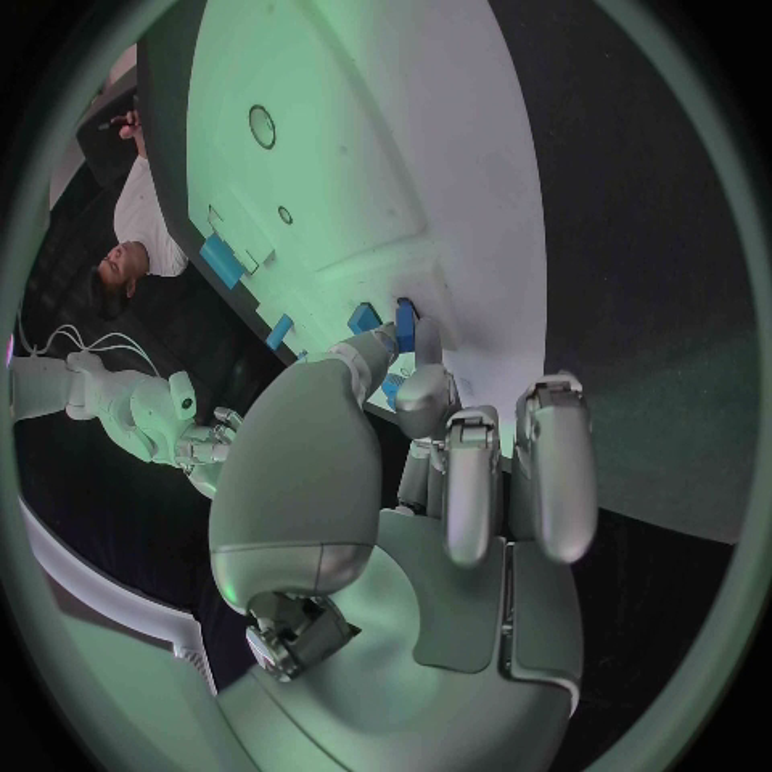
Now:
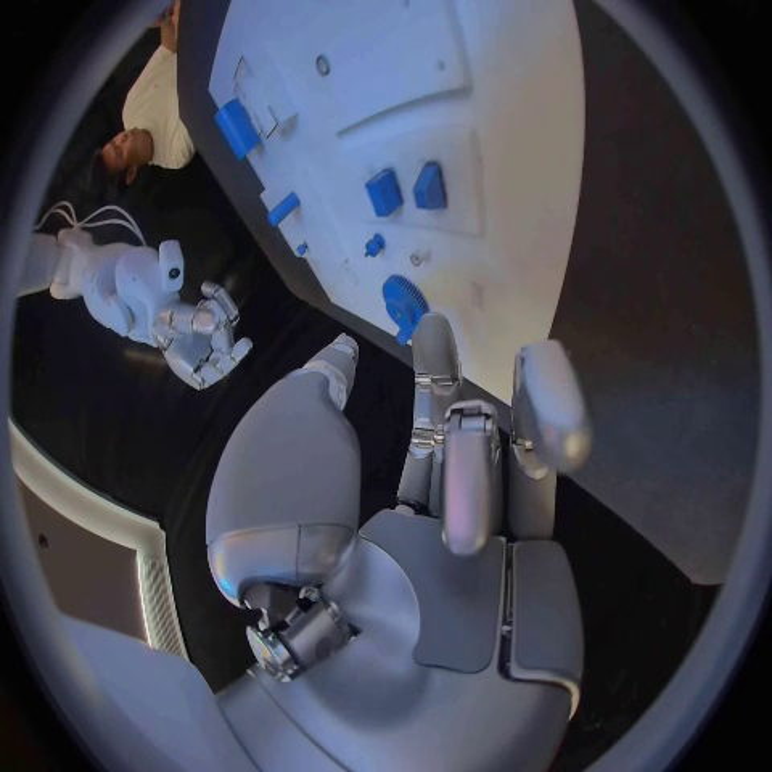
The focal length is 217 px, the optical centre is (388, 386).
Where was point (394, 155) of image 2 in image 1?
[369, 292]
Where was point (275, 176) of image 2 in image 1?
[267, 297]
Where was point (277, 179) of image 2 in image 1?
[269, 299]
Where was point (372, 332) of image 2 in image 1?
[380, 414]
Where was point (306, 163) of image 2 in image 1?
[292, 290]
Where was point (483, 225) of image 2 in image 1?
[459, 338]
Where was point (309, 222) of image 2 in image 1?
[306, 338]
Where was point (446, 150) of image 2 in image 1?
[414, 288]
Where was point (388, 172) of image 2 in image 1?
[366, 306]
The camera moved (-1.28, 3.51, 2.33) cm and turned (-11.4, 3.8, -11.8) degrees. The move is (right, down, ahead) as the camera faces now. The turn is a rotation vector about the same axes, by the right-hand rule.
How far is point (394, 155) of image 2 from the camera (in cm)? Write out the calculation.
Match in image 1: (369, 292)
Lens distortion: too large to triangulate
Estimated depth ≈ 10.7 cm
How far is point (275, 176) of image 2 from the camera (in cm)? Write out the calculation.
Match in image 1: (267, 297)
Lens distortion: too large to triangulate
Estimated depth ≈ 21.6 cm
